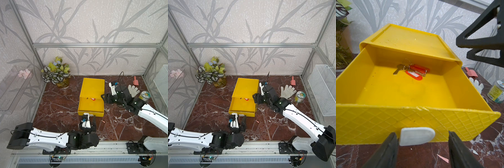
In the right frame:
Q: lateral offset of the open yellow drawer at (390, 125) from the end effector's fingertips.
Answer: About 3.2 centimetres left.
